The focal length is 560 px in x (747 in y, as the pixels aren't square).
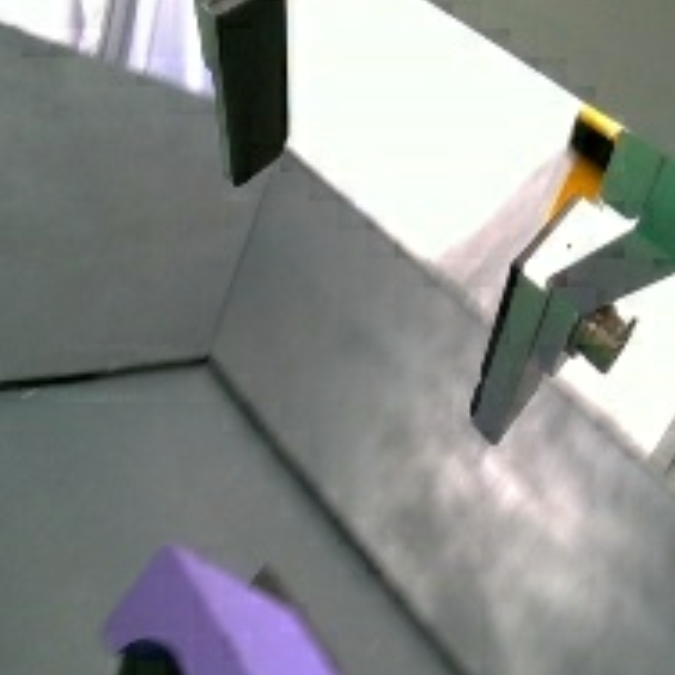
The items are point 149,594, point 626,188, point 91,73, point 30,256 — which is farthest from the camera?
point 91,73

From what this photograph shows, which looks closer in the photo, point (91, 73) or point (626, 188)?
point (626, 188)

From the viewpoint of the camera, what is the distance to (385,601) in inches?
17.11

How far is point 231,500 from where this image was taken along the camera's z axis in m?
0.435

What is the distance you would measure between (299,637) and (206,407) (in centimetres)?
24.1

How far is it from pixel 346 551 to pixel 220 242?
0.269 m

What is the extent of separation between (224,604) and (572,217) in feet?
0.516

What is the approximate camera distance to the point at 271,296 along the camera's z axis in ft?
1.868

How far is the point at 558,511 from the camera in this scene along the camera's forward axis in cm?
44.8

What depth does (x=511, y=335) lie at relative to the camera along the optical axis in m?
0.145

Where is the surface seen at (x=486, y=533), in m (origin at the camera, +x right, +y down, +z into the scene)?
(0.119, 0.118, 0.446)

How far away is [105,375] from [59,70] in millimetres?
189

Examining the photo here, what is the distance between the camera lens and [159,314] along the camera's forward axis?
0.511 meters

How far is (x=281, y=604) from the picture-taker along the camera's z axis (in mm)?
318

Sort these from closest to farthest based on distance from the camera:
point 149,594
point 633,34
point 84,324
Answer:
point 633,34, point 149,594, point 84,324

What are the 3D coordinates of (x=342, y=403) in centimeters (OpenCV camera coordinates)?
(0.5, 4.6, 50.9)

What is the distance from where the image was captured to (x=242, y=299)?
573 millimetres

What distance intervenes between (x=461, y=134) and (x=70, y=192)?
397 mm

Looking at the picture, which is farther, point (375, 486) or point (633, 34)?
point (375, 486)

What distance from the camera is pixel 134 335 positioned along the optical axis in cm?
48.7

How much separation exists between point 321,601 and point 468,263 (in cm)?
33.4

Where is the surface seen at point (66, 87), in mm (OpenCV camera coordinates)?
(-221, -152, 460)

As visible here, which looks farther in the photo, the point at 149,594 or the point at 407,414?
the point at 407,414
